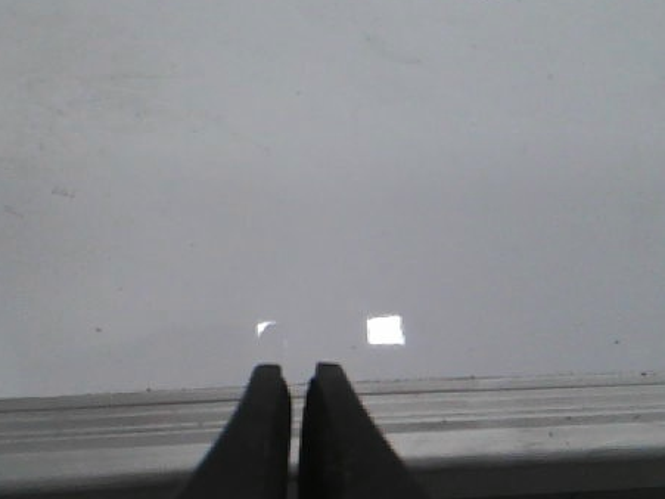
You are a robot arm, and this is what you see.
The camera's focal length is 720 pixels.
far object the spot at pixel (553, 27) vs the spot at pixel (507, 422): the spot at pixel (553, 27)
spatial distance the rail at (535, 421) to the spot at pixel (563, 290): 41 mm
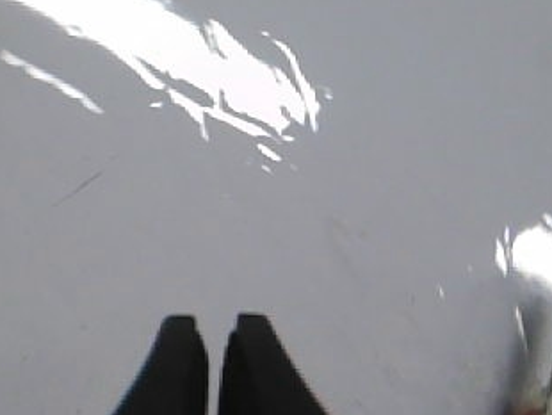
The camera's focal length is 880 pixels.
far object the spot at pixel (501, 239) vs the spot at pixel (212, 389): the spot at pixel (501, 239)
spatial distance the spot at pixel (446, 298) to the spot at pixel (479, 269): 22 mm
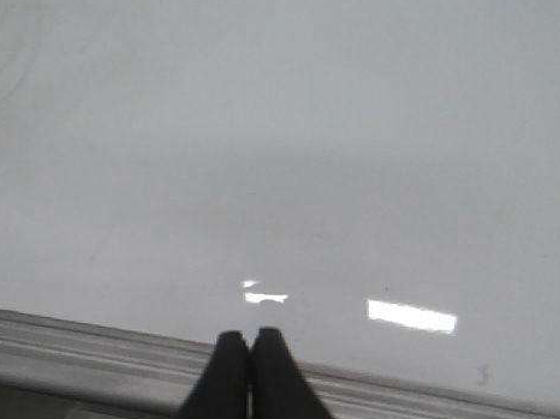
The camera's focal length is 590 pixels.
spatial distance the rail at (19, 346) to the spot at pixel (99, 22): 94 mm
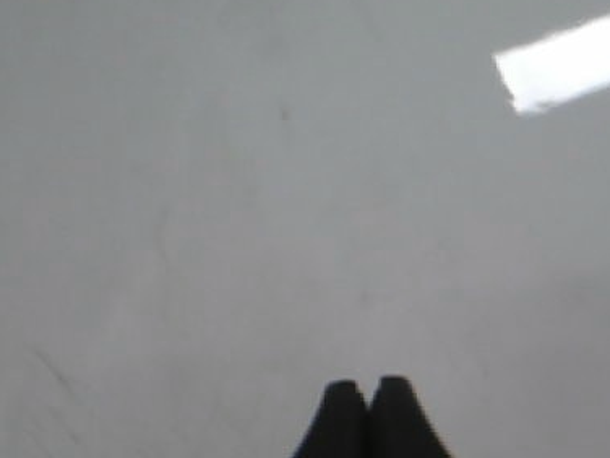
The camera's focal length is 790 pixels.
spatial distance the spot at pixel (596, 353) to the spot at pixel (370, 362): 71 mm
